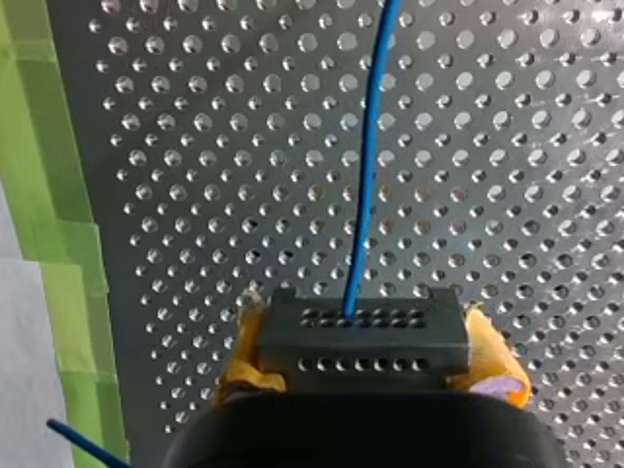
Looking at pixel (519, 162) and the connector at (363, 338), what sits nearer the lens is the connector at (363, 338).
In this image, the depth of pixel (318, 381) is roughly 12 cm.
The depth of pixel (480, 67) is 30 cm.
